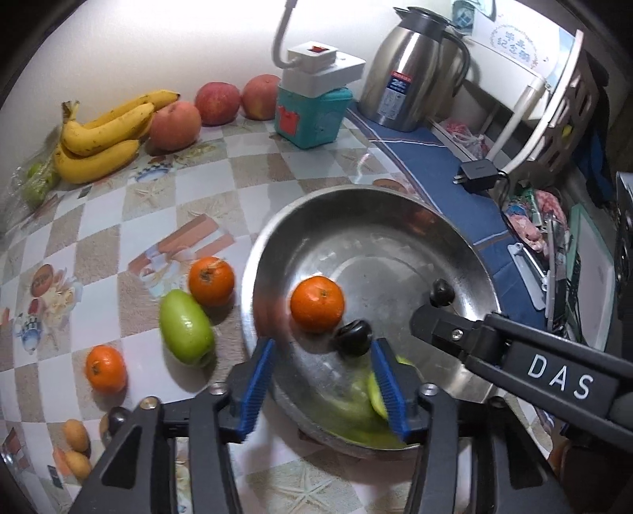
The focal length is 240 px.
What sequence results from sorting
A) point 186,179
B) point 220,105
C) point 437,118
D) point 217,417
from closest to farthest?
point 217,417, point 186,179, point 220,105, point 437,118

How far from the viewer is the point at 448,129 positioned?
444mm

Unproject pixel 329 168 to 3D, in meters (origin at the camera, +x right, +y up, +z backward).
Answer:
(0.011, 0.134, -0.274)

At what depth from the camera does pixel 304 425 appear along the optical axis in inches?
4.68

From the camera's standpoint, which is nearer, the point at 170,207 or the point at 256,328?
the point at 256,328

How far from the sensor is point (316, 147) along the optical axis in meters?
0.295

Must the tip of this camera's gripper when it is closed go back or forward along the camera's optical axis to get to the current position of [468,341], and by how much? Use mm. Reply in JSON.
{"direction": "back", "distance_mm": 45}

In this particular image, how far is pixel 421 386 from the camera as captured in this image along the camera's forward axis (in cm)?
7.5

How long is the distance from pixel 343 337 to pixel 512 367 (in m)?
0.127

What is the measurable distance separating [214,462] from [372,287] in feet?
0.600

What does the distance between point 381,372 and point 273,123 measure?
1.202 feet

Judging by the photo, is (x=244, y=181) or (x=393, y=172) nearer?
(x=244, y=181)

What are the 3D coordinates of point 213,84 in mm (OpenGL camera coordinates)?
(-159, 289, -248)

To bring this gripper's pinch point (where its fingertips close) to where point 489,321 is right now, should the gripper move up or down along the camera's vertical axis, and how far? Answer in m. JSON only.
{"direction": "up", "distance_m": 0.023}

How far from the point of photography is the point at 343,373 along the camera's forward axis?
16.8 cm

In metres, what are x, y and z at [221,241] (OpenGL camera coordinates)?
(-0.086, 0.033, -0.198)

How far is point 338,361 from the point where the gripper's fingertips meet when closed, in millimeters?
51

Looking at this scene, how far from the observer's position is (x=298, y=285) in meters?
0.165

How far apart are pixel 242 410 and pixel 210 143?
0.318 metres

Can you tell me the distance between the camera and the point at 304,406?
13.0 cm

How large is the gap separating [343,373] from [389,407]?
9.2 centimetres

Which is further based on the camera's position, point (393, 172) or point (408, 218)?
point (393, 172)

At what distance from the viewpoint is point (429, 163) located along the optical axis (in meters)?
0.345

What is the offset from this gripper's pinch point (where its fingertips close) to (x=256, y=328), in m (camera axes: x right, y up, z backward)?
(-0.038, 0.005, -0.012)

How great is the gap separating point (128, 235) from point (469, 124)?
34.27 inches

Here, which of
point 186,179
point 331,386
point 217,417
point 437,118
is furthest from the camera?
point 437,118

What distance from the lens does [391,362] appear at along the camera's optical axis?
3.66 inches
